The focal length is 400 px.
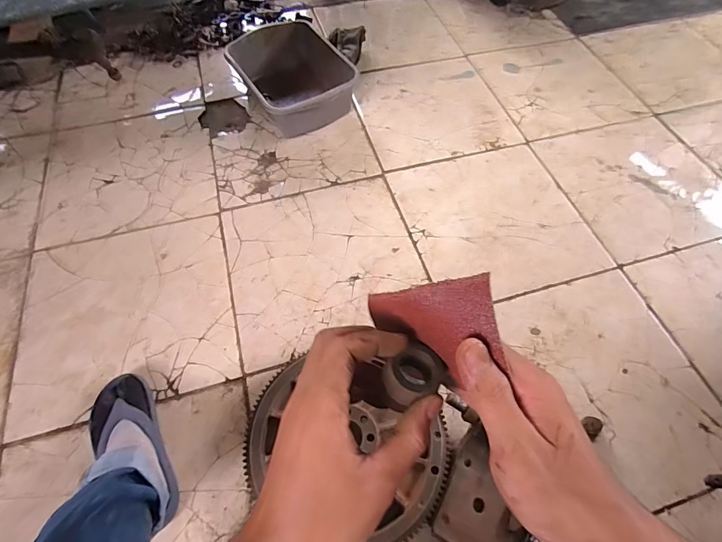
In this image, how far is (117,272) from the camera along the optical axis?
85.4 centimetres

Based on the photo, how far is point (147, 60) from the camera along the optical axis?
1.242m

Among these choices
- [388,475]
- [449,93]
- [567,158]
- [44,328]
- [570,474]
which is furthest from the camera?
[449,93]

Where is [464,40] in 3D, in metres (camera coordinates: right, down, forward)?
(0.331, -0.738, 1.262)

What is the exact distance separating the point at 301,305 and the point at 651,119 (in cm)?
108.9

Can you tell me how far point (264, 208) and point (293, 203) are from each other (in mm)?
68

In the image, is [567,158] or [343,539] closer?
[343,539]

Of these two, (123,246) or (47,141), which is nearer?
(123,246)

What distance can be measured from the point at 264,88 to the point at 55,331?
31.38 inches

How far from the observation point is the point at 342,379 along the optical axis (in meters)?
0.210

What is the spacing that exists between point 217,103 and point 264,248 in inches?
20.65

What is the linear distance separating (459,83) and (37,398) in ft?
4.075

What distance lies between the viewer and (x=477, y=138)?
1048 millimetres

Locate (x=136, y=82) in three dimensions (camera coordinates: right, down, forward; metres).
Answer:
(-0.665, -0.558, 1.177)

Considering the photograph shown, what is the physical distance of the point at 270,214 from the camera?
928 millimetres

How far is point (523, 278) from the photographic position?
2.791 feet

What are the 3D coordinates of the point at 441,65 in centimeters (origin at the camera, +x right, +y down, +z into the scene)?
(24.5, -63.1, 120.8)

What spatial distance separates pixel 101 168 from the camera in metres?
1.005

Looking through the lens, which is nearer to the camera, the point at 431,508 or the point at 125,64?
the point at 431,508

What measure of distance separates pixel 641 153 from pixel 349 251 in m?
0.816

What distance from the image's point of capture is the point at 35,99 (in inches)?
44.51

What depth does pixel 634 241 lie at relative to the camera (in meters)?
0.880

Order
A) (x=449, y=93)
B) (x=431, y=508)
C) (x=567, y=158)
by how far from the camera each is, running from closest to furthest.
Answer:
1. (x=431, y=508)
2. (x=567, y=158)
3. (x=449, y=93)
